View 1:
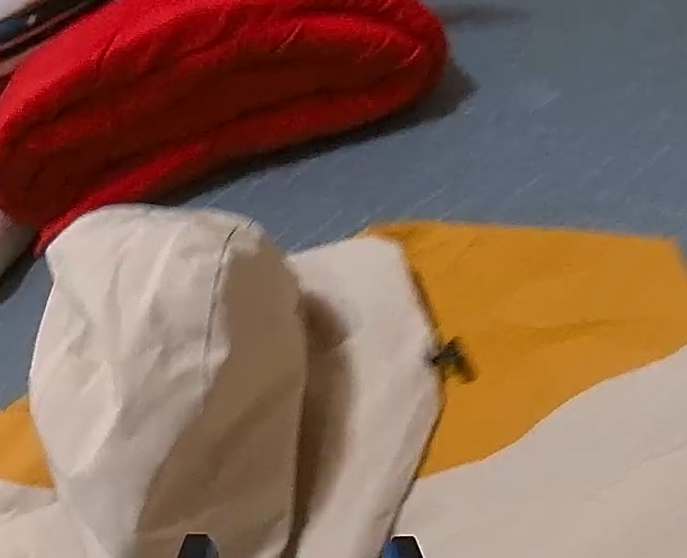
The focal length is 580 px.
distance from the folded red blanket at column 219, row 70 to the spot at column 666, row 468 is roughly 50.6 centimetres
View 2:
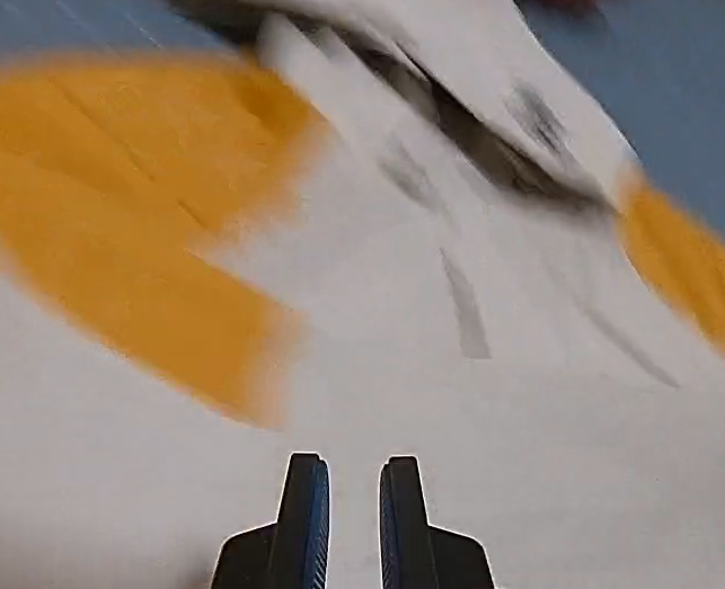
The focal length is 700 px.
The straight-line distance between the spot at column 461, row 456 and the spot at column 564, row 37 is 45.8 centimetres.
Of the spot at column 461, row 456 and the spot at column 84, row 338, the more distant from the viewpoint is the spot at column 461, row 456.
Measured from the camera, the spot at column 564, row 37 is 61.4 centimetres away.
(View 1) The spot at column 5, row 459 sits 39.5 centimetres from the camera.
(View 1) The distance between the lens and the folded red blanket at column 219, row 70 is 54.5 centimetres.
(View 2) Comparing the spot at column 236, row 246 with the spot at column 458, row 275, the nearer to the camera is the spot at column 236, row 246.
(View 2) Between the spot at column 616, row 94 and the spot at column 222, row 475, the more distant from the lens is the spot at column 616, row 94.
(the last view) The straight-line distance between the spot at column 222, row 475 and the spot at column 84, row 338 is 8.0 centimetres.
